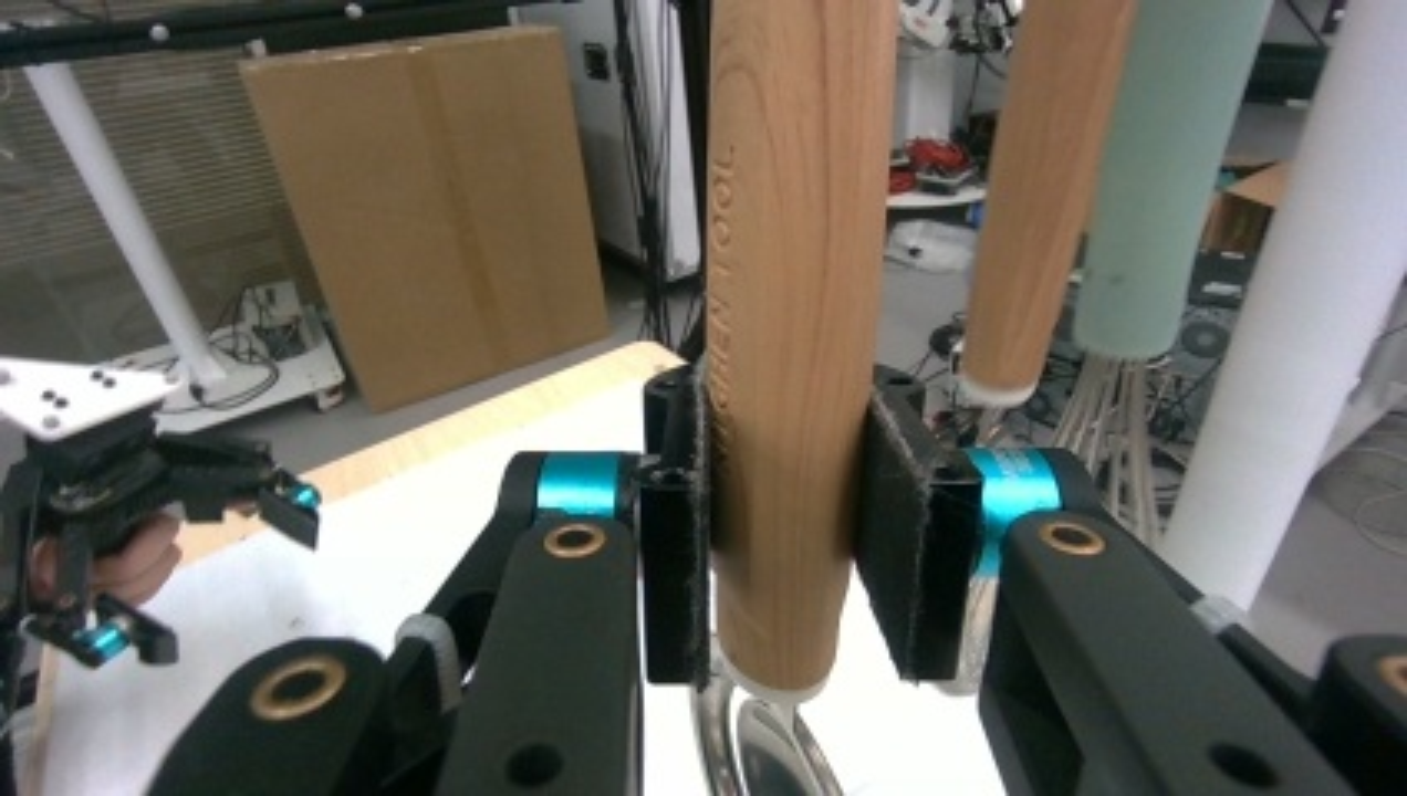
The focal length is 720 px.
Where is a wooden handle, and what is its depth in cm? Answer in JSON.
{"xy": [804, 51], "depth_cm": 7.6}
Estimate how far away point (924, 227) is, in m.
2.740
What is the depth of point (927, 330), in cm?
216.5
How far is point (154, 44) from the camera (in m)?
0.943
